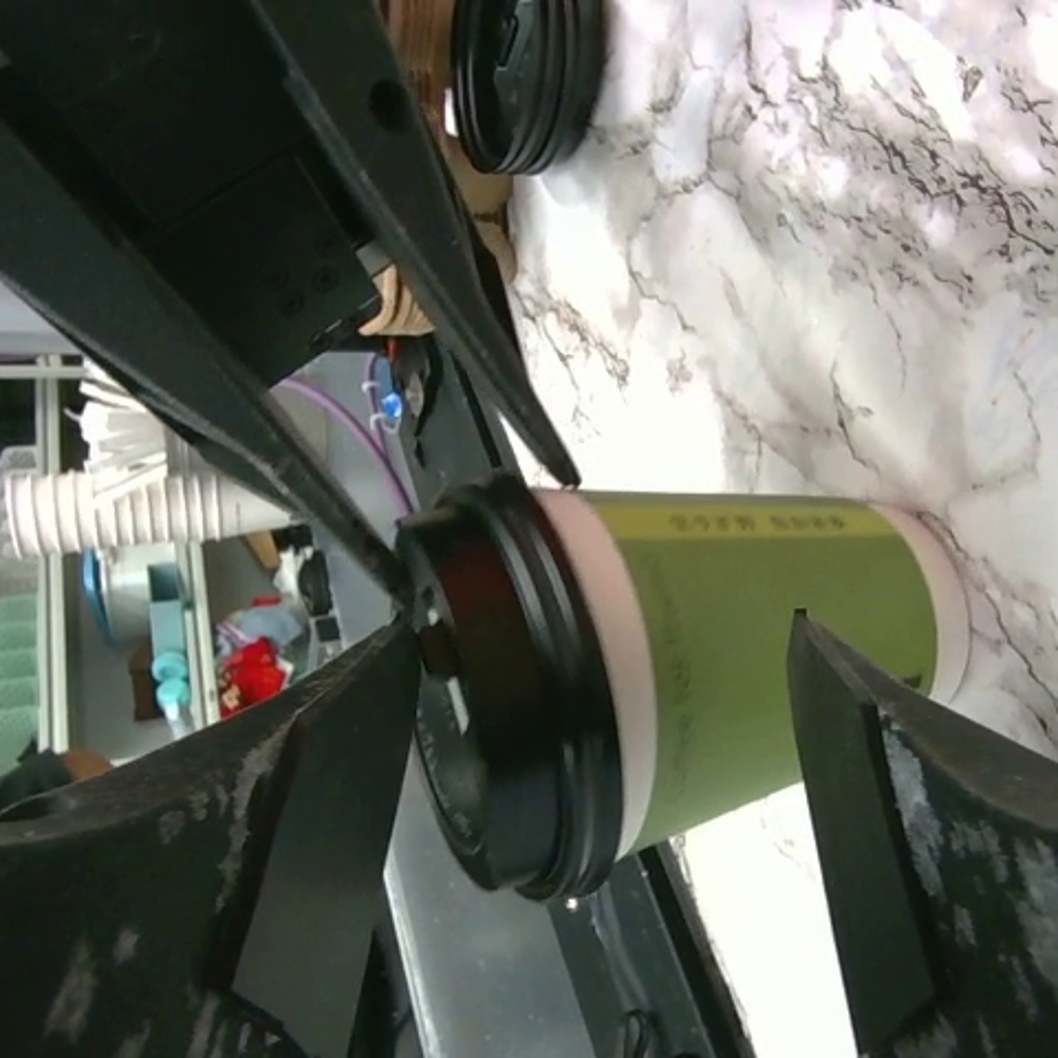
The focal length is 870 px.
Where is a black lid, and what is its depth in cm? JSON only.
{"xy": [514, 726], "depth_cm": 15.3}
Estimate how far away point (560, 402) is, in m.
0.406
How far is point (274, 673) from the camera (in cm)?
220.5
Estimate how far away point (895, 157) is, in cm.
21.6
